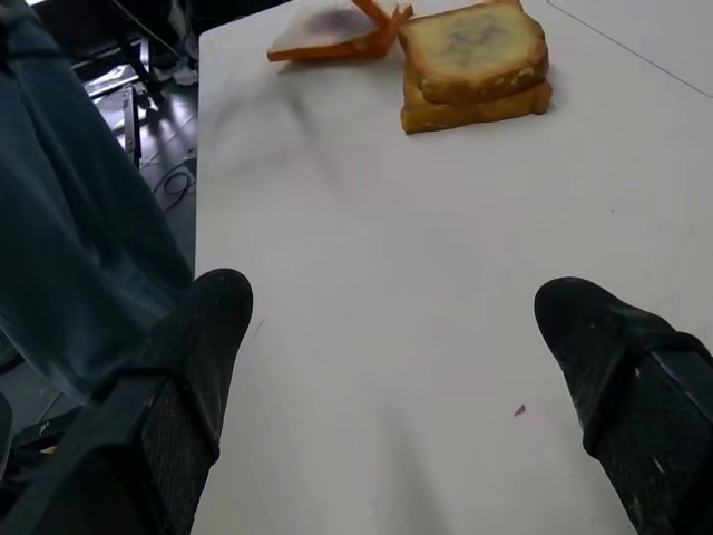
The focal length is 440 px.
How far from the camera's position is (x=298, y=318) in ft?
0.84

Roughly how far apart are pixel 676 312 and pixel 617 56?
246 millimetres

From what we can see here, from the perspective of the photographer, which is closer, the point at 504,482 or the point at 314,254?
the point at 504,482

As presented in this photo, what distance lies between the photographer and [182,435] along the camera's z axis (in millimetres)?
67

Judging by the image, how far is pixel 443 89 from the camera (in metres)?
0.32

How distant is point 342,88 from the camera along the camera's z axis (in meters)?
0.41

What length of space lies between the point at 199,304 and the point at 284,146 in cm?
30.9

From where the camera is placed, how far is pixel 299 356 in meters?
0.24

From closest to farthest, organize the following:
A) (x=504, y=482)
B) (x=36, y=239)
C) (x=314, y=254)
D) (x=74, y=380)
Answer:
(x=504, y=482) → (x=314, y=254) → (x=36, y=239) → (x=74, y=380)

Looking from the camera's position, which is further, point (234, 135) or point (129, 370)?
point (234, 135)

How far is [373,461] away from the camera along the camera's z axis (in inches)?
7.84

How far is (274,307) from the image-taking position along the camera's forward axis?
267 millimetres

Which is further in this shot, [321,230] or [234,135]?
[234,135]

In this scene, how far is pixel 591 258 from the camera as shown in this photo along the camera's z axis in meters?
0.24

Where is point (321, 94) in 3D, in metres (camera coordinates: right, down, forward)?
(-0.028, -0.163, 0.409)

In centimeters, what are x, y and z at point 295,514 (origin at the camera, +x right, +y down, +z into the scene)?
(-2.5, 10.8, 19.2)

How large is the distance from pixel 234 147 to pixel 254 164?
0.123 ft

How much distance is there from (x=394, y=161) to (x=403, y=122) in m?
0.03

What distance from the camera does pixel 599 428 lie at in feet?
0.26

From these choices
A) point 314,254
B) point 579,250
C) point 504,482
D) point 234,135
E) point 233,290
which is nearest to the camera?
point 233,290

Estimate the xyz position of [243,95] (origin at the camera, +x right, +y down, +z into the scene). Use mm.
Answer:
(-109, -175, 441)

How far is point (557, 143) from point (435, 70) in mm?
104

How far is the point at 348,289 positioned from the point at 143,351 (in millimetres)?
195
